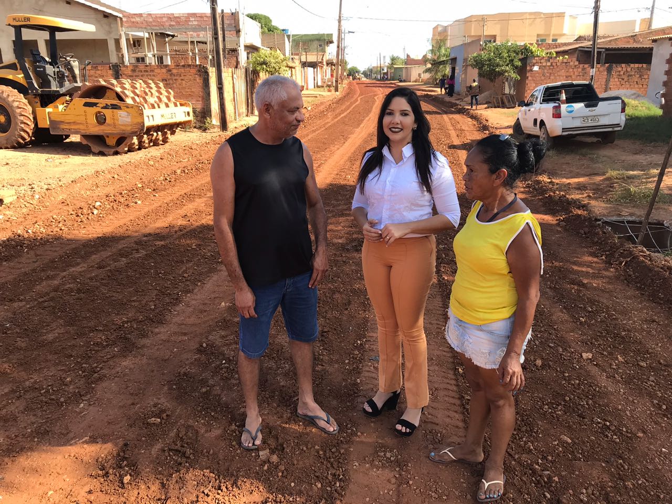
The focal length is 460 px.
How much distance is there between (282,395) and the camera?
122 inches

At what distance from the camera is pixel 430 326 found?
13.2ft

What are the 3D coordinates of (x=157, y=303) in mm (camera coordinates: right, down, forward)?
(-1659, 481, 4324)

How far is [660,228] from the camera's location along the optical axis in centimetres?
629

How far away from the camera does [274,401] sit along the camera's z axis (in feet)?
9.98

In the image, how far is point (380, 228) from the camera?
99.3 inches

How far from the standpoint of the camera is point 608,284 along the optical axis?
4773 mm

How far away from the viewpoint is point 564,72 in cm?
2431

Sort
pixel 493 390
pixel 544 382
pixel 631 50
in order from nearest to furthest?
1. pixel 493 390
2. pixel 544 382
3. pixel 631 50

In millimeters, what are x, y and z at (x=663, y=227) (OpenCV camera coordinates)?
(4415, -336, 6266)

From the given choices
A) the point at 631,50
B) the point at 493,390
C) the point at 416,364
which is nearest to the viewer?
the point at 493,390

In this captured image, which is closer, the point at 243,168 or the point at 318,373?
the point at 243,168

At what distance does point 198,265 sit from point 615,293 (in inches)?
171

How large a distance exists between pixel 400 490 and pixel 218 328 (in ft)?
6.91

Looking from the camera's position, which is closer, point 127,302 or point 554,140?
point 127,302

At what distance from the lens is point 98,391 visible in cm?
310

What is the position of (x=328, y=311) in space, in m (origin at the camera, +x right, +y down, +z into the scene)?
(-0.07, 0.54, 4.27)

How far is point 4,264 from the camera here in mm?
5117

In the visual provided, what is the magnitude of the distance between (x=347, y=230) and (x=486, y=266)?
14.5 feet

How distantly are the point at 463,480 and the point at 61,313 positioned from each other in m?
3.56

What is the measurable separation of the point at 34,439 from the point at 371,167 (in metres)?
2.47

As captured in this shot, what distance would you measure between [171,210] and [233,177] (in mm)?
5266
